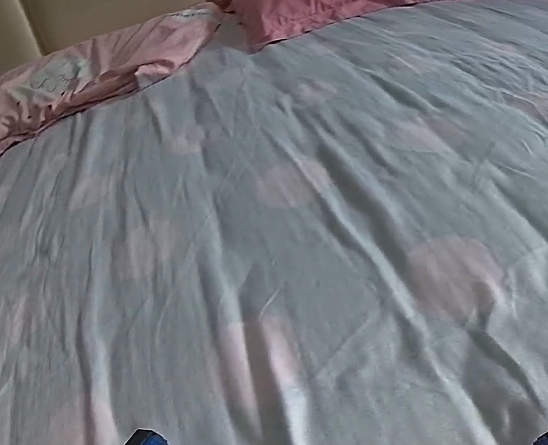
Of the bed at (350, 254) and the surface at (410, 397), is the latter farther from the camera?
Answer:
No
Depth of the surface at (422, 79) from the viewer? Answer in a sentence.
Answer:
The surface at (422, 79) appears at a camera distance of 49.9cm.
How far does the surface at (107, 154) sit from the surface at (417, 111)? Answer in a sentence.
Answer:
The segment joining the surface at (417, 111) and the surface at (107, 154) has a length of 41.5cm.
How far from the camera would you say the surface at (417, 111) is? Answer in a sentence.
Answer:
The surface at (417, 111) is at a depth of 44.4cm.
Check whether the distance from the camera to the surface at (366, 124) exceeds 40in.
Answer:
No
